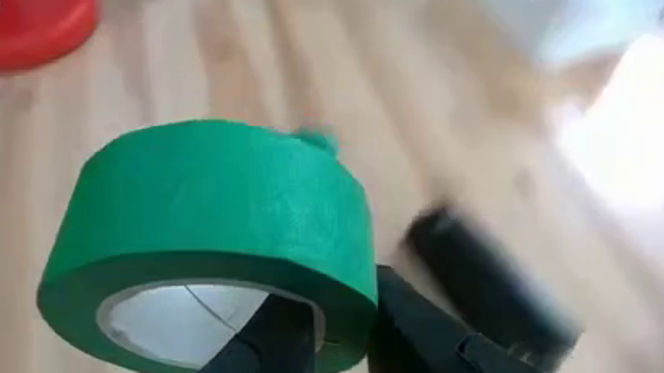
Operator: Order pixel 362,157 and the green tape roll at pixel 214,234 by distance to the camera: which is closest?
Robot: The green tape roll at pixel 214,234
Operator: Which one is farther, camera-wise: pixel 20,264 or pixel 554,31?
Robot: Pixel 554,31
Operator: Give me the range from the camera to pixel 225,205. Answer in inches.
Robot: 3.1 inches
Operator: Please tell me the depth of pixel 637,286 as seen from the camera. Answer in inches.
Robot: 14.1 inches
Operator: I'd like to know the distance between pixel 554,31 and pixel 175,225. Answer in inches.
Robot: 17.5 inches
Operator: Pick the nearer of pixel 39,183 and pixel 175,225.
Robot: Pixel 175,225
